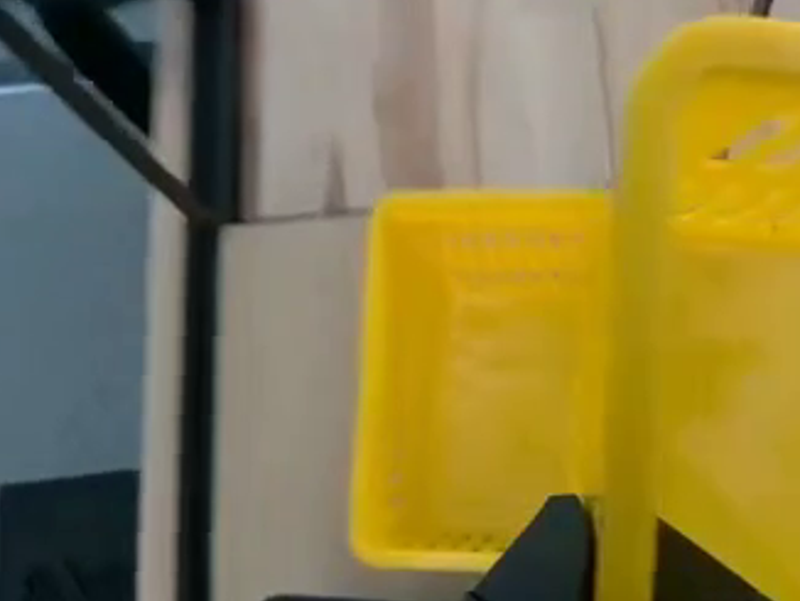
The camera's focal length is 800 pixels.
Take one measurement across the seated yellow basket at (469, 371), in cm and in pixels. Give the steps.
True size ~ 11.6 cm
Edges: (466, 570), (485, 193)
Size in the image = sqrt((485 - 466)**2 + (570 - 193)**2) = 377 px
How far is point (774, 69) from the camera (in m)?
0.077
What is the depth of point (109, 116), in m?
0.246
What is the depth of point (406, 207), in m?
0.247
